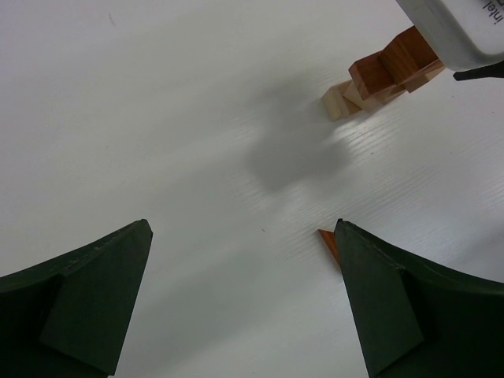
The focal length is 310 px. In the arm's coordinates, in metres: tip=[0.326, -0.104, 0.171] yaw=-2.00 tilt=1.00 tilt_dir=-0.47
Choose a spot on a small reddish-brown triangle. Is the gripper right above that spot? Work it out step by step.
Small reddish-brown triangle: pixel (327, 236)
Where the gripper would land: (236, 228)
Gap right in the image: about 0.092 m
Gap up in the image: about -0.009 m
Image right, in the arm's axes = (cos(yaw), sin(yaw)) = (cos(-2.00), sin(-2.00)) = (-0.416, -0.909)
Image up, in the arm's axes = (-sin(yaw), cos(yaw)) = (0.909, -0.416)
Move = gap right * image right + gap up * image up = 0.092 * (-0.416, -0.909) + (-0.009) * (0.909, -0.416) = (-0.046, -0.080) m
Goal = tip + move = (0.326, -0.104) + (-0.046, -0.080) = (0.280, -0.184) m
Length of the move = sqrt((-0.046)^2 + (-0.080)^2) = 0.092 m
Lined up (within 0.02 m)? 0.092 >= 0.02, so no
